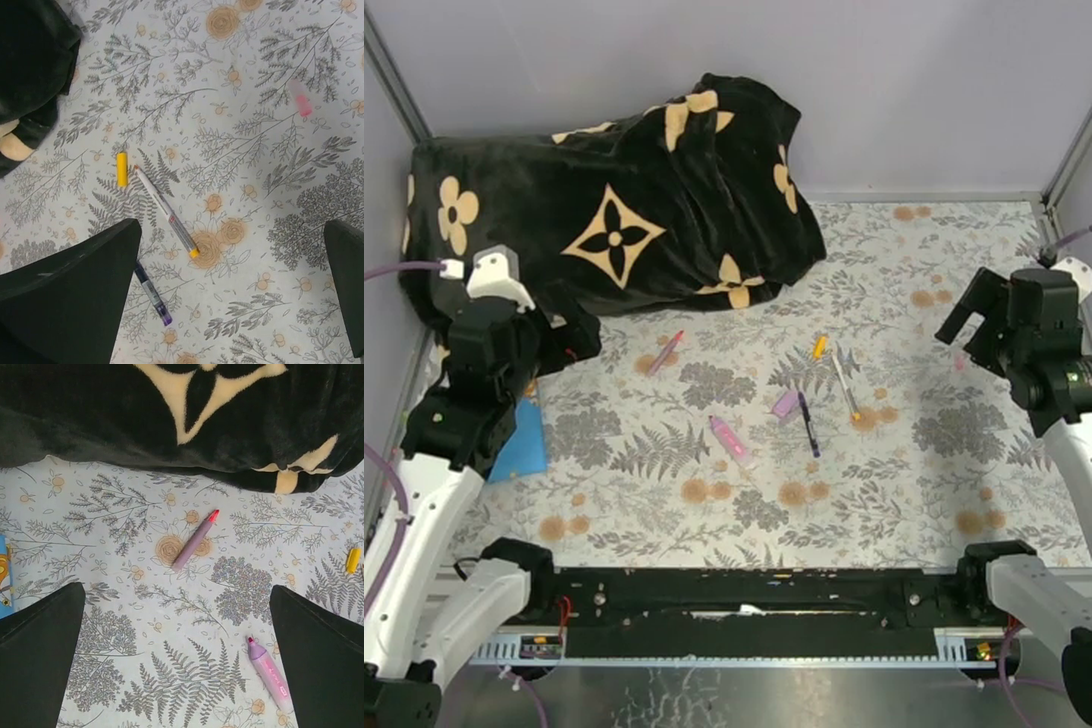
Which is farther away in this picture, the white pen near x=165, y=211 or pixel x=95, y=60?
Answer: pixel x=95, y=60
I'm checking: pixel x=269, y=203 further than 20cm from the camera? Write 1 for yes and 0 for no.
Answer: 1
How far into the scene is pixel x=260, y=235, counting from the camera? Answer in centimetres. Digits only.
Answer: 35.4
